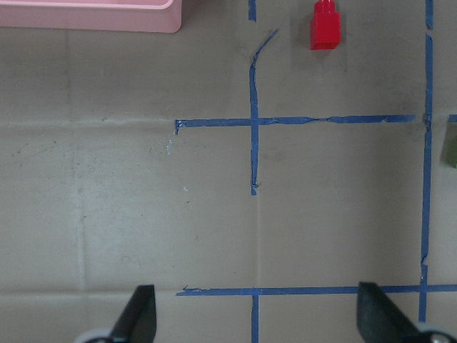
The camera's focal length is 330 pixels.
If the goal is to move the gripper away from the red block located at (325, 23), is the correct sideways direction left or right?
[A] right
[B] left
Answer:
[B]
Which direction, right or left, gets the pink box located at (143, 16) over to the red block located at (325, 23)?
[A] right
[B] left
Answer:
[A]
